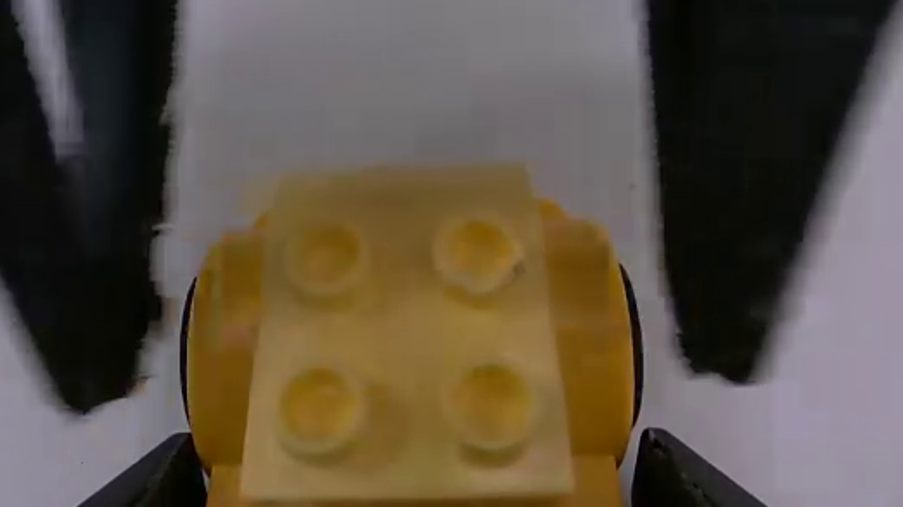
gripper-frame in-plane end effector move to the block at pixel (409, 395) (centimetres; count left and up as positive):
+0.1, +2.6
range to the block at pixel (409, 395) (centimetres):
7.0
